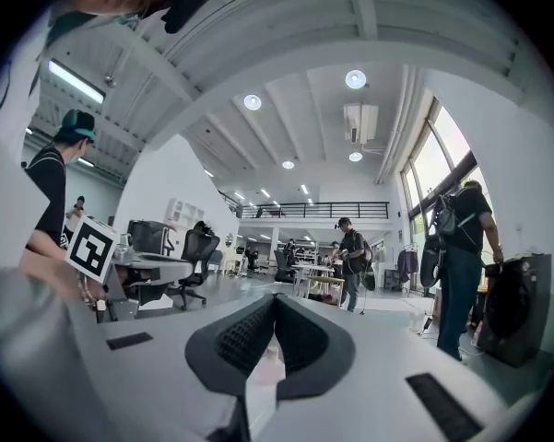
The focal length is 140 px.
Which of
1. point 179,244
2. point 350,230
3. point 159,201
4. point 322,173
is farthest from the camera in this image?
point 322,173

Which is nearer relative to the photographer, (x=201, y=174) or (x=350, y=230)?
(x=350, y=230)

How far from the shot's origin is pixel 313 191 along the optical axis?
7.065 m

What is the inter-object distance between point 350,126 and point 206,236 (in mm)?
4953

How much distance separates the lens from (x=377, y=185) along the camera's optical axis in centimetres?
574.4

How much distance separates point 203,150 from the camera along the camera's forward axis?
624.8cm

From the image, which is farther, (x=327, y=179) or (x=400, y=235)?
(x=327, y=179)

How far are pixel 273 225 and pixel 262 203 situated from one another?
6.020 feet

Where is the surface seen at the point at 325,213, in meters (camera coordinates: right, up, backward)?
(2.278, 0.369, -6.276)

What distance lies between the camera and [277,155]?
6.654 metres

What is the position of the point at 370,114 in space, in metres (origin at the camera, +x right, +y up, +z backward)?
(2.903, 3.350, -3.245)

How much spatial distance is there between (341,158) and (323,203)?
244.4 cm

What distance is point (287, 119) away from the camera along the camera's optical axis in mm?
4707

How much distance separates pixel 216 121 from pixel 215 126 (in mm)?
238

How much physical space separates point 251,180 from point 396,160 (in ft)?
23.252

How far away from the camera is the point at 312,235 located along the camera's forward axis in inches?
273.75

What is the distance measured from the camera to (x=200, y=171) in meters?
3.758

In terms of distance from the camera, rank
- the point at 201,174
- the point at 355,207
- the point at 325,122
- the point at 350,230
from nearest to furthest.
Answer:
the point at 350,230 < the point at 201,174 < the point at 325,122 < the point at 355,207

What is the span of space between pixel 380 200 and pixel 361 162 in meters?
2.060

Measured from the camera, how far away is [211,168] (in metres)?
7.534

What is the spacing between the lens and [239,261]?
5232mm

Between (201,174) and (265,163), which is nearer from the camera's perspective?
(201,174)

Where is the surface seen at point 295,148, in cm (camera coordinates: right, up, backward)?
(84.0, 331.9, -593.2)
